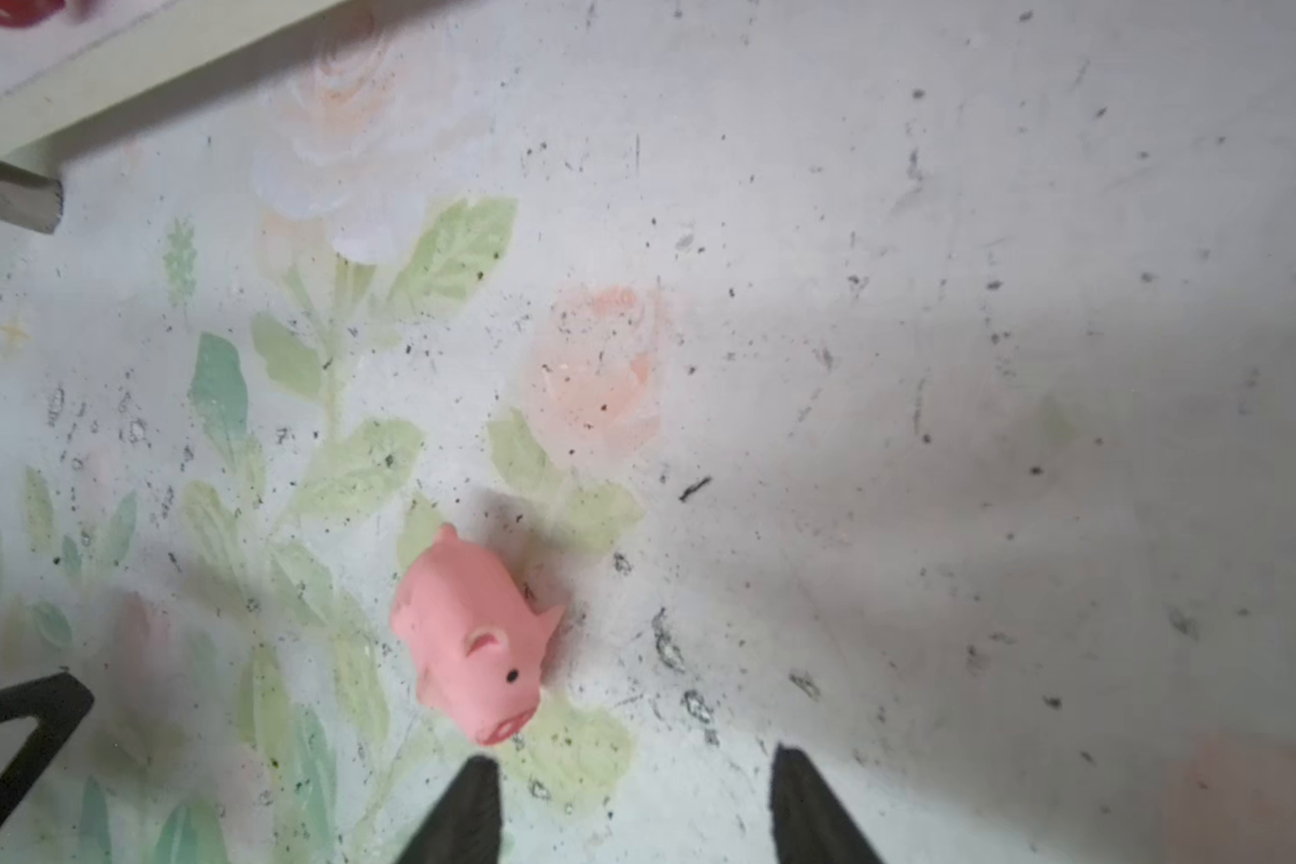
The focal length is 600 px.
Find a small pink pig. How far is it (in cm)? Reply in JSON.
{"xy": [464, 618], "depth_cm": 14.2}
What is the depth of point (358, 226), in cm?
20.3
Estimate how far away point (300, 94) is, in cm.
21.9
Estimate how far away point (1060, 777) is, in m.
0.114
